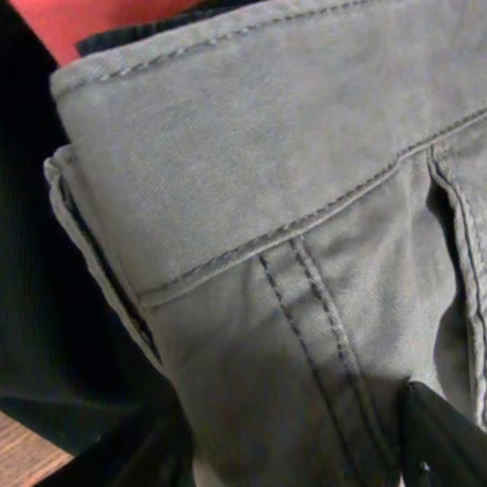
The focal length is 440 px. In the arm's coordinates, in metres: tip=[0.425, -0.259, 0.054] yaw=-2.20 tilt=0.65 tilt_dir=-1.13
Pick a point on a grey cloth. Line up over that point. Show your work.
Grey cloth: pixel (394, 191)
Where the gripper would land: (294, 403)
Offset right in the picture ≈ 0.022 m
Offset up in the picture ≈ 0.047 m
Picture right, in the arm's axes = (cos(yaw), sin(yaw)) = (cos(-2.20), sin(-2.20)) = (-0.589, -0.808)
Picture up, in the arm's axes = (-sin(yaw), cos(yaw)) = (0.808, -0.589)
Move = offset right × picture right + offset up × picture up = 0.022 × (-0.589, -0.808) + 0.047 × (0.808, -0.589) = (0.025, -0.045) m
Target = tip + move = (0.425, -0.259) + (0.025, -0.045) = (0.450, -0.304) m
Length of the move = √(0.025² + (-0.045)²) = 0.051 m
Lined up to begin with (within 0.02 m)? 0.051 ≥ 0.02, so no
